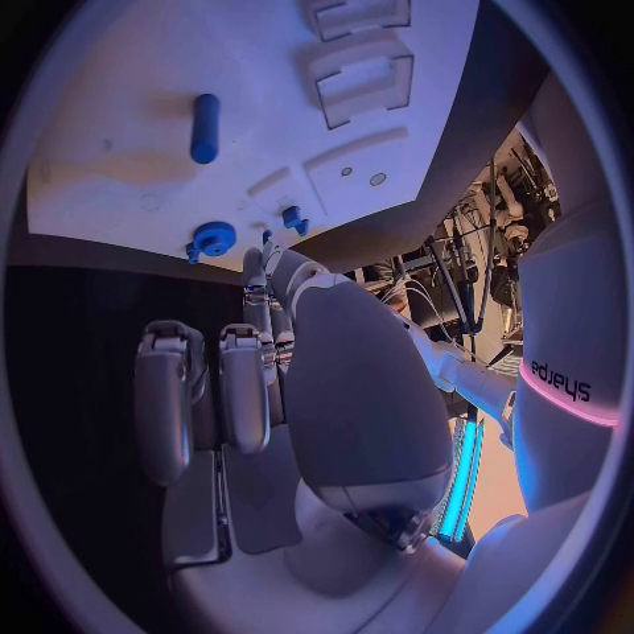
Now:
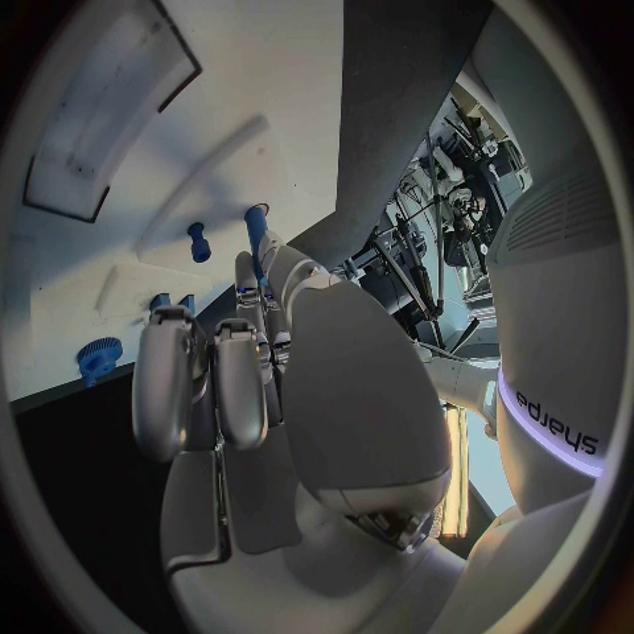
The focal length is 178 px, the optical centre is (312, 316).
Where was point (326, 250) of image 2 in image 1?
[393, 236]
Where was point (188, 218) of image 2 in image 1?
[346, 161]
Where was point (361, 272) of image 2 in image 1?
[407, 277]
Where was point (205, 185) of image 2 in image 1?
[365, 148]
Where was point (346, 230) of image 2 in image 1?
[415, 222]
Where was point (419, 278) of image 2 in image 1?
[465, 292]
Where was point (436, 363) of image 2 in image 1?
[468, 366]
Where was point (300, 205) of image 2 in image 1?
[397, 186]
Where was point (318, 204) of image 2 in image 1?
[407, 190]
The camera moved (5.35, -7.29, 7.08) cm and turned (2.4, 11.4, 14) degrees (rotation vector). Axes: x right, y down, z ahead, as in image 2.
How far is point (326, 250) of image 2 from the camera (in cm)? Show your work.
Same point in image 1: (393, 236)
Lens distortion: too large to triangulate
Depth by eye ≈ 38.7 cm
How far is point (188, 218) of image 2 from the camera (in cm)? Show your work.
Same point in image 1: (346, 161)
Lens distortion: too large to triangulate
Depth by eye ≈ 9.3 cm
